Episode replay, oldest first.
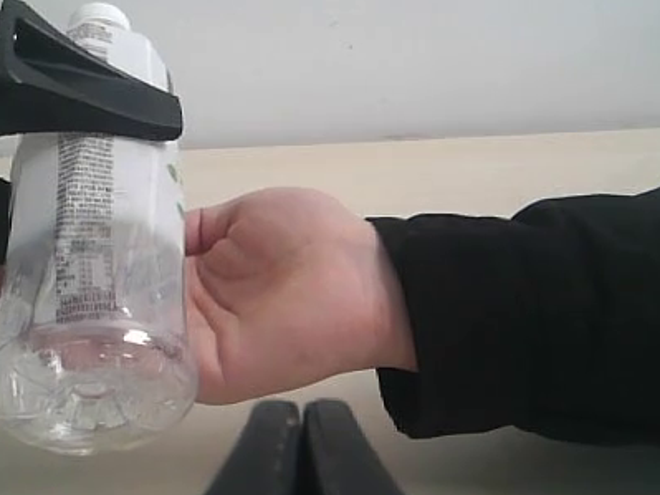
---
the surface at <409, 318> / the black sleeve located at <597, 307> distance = 7 cm
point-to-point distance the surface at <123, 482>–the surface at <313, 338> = 15 cm
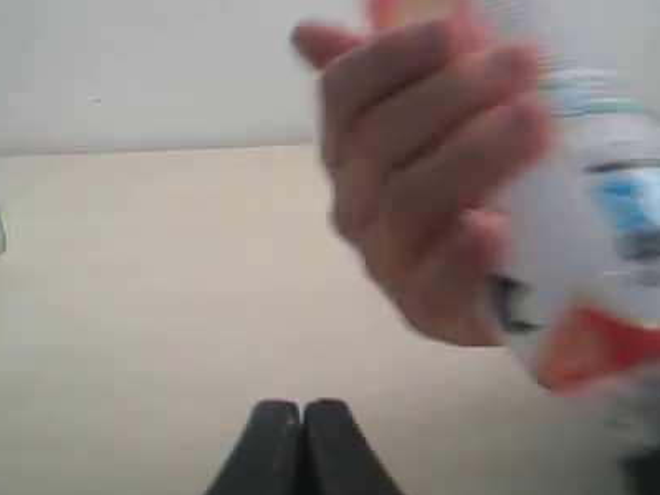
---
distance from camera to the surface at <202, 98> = 68 cm
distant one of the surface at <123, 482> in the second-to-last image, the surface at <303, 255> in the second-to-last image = the surface at <123, 482> in the second-to-last image
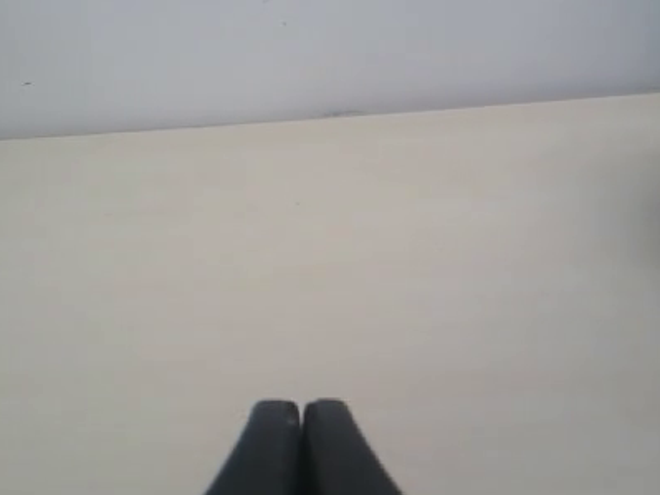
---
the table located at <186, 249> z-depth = 52 cm
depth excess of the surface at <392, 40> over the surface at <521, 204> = 12 cm
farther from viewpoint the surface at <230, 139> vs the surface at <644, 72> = the surface at <644, 72>
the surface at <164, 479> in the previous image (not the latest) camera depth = 37 cm
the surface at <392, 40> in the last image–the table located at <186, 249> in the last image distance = 28 cm
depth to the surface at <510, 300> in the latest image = 47 cm
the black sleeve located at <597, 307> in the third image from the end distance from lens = 30 cm
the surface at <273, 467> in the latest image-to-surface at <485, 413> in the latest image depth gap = 30 cm
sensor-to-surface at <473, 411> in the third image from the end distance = 30 cm
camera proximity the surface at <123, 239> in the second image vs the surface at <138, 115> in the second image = the surface at <123, 239> in the second image
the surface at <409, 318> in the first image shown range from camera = 29 cm
